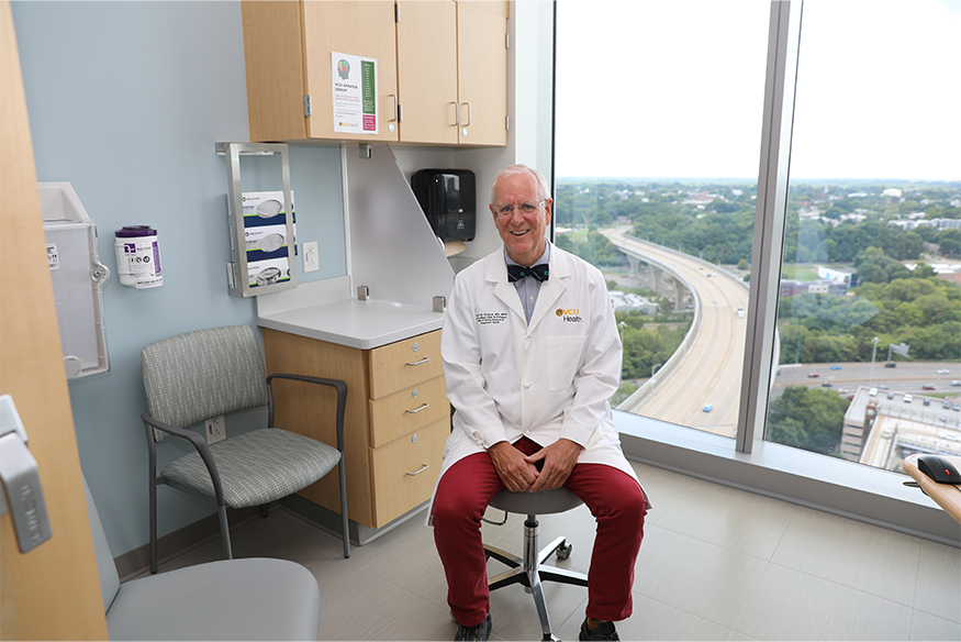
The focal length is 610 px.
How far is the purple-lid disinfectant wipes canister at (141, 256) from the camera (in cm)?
202.0
